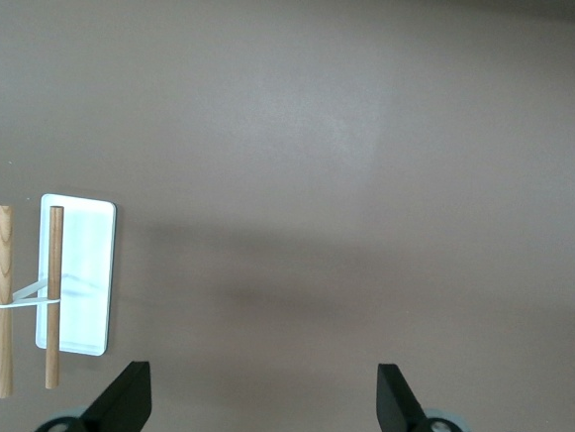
How far is the spot at pixel (329, 157) from where the picture was taken (centimeters)? Maybe 54.5 centimeters.
how far is the spot at pixel (36, 37) from the spot at pixel (274, 32) in real life
(in centimeters) Approximately 32.7 centimeters.
How far from the camera would you say the spot at pixel (274, 32) is (centimeters)? Close to 52.4 centimeters.
am i right that the spot at pixel (36, 37) is further from camera than the spot at pixel (10, 261)
Write 1 for yes and 0 for no. 1
From the camera, how far is the spot at pixel (471, 383) (centimeters)? The spot at pixel (471, 383) sits about 59.0 centimeters away.
What's the depth to the spot at pixel (87, 48) (centimeters)? 53.0 centimeters.
